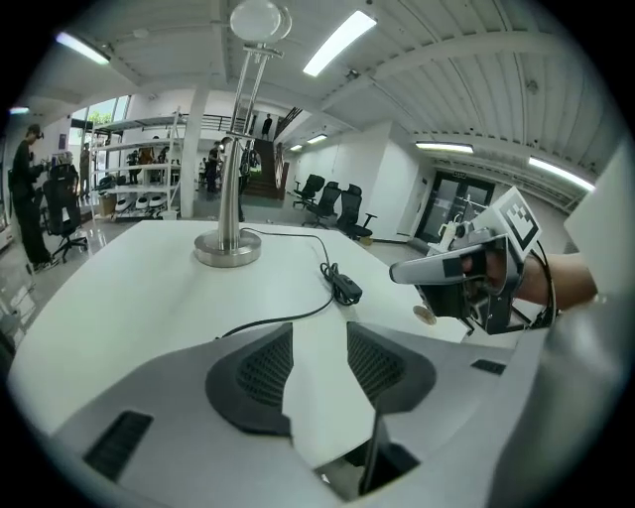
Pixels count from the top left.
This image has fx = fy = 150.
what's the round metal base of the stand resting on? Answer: on the white table
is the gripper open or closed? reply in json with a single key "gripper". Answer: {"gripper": "open"}
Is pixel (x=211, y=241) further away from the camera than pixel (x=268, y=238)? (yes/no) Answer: no
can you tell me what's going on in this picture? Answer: a fisheye view from a gripper over a white table with a metal lamp-like stand and a black cable on it, while someone's arm with another device reaches in from the right of a big workshop-style room.
